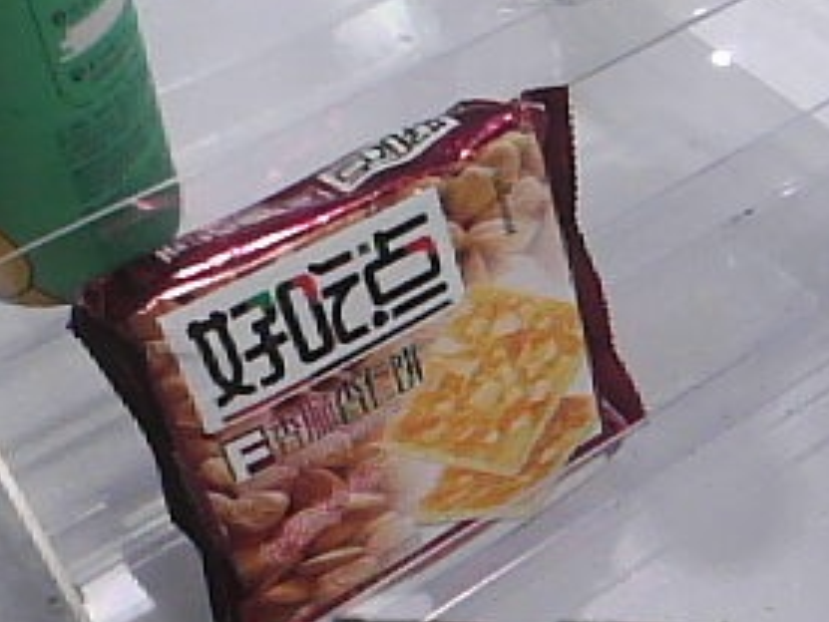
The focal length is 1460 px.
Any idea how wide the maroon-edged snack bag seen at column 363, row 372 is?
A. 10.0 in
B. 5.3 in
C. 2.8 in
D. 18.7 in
B
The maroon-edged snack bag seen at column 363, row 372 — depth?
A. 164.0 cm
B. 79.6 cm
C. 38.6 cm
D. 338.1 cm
C
